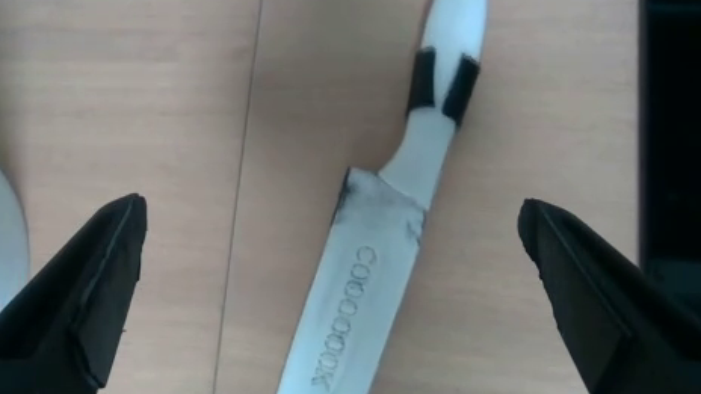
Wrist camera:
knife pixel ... (375, 293)
